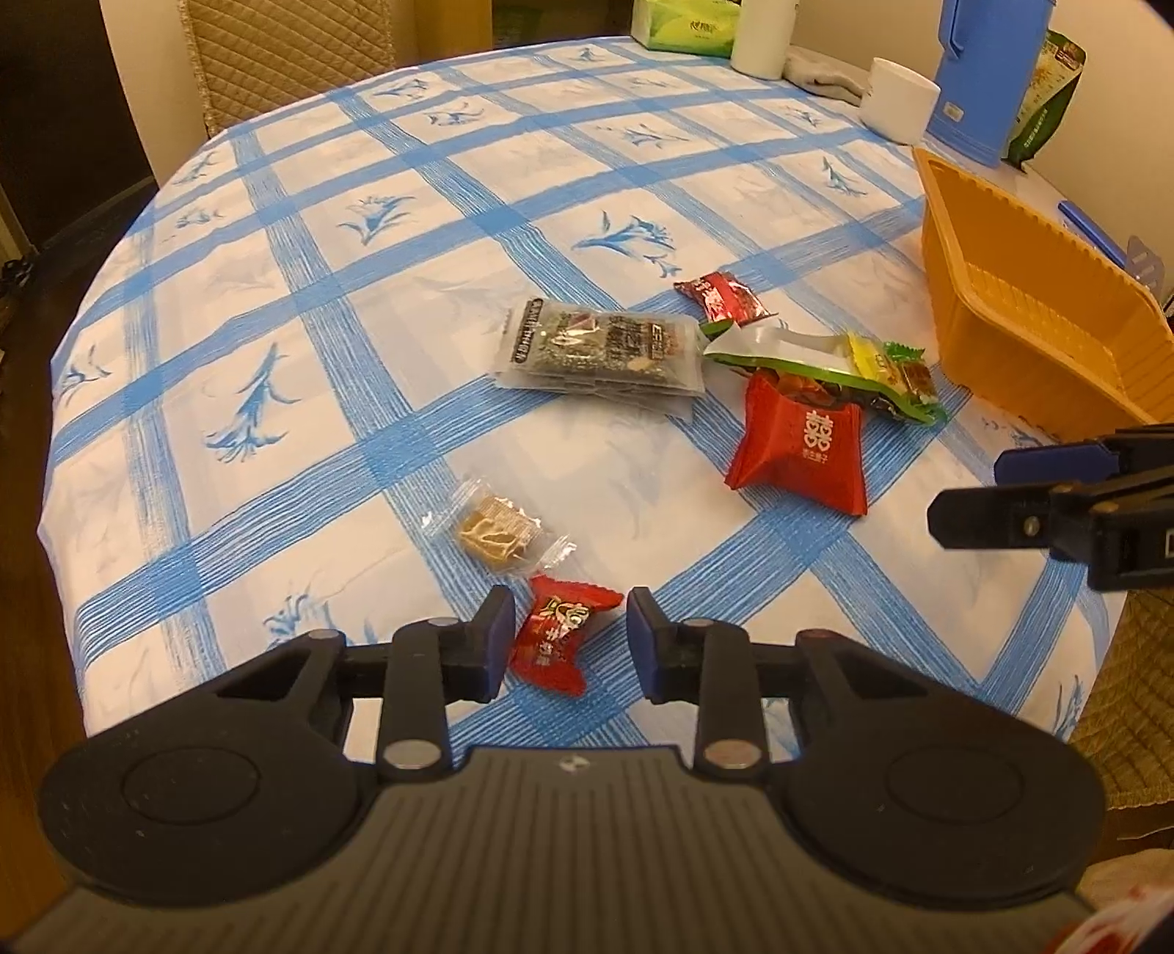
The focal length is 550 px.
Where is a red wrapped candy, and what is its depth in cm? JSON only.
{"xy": [559, 637], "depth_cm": 15.9}
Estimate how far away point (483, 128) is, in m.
0.38
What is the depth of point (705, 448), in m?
0.22
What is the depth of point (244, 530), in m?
0.19
